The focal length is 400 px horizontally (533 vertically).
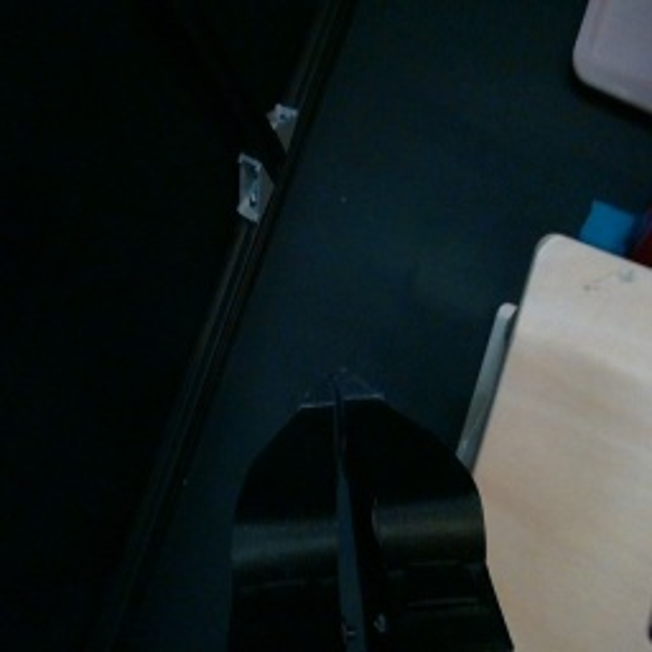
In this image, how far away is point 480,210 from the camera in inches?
13.40

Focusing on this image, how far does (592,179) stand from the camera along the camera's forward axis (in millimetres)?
323

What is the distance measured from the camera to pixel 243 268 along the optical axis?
1.235ft

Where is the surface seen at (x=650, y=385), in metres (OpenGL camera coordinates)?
(0.150, -0.020, -0.181)

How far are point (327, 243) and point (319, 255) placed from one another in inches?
0.45

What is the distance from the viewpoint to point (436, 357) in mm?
328

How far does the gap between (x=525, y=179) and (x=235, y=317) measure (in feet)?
0.89

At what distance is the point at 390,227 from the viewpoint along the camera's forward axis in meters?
0.36

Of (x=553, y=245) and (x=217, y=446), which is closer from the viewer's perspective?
(x=553, y=245)

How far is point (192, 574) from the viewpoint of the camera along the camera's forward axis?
1.138 ft

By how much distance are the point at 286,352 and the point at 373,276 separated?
0.09m

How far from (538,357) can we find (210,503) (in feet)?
0.93

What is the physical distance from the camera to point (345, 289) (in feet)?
1.17

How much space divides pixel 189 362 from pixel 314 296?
0.13 m

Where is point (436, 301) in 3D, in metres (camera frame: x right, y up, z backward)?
(0.093, 0.016, -0.336)

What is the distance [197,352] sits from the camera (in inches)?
14.66

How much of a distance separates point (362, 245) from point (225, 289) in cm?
13.3

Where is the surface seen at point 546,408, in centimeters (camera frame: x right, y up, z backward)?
(10.6, -3.0, -19.1)

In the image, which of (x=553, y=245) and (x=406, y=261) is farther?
(x=406, y=261)

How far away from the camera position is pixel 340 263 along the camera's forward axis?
36.2 centimetres
